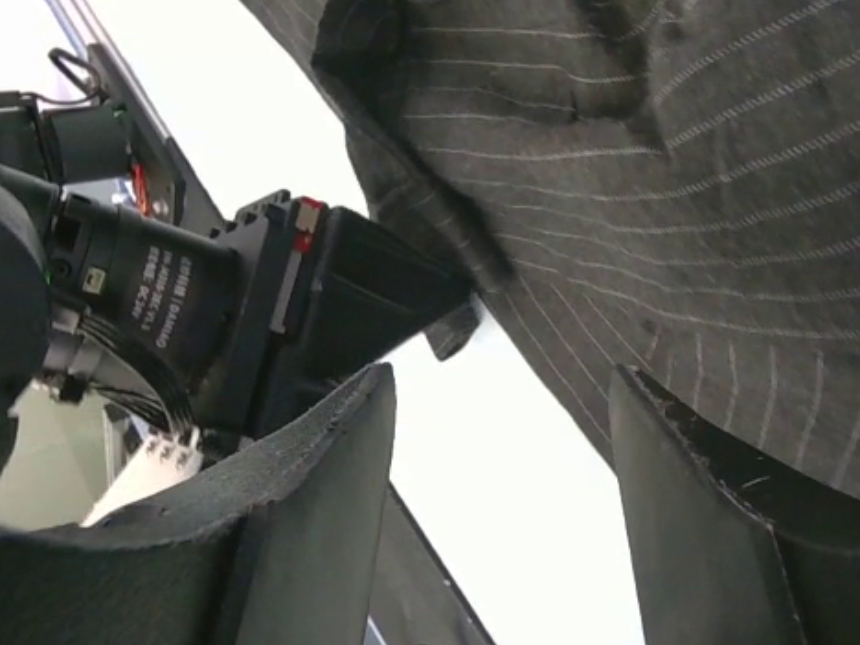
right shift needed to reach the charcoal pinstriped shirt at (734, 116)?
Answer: yes
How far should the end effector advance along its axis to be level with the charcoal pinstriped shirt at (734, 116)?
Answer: approximately 0.033m
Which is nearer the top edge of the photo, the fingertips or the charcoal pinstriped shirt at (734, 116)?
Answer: the charcoal pinstriped shirt at (734, 116)
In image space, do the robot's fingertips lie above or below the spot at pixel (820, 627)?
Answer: above
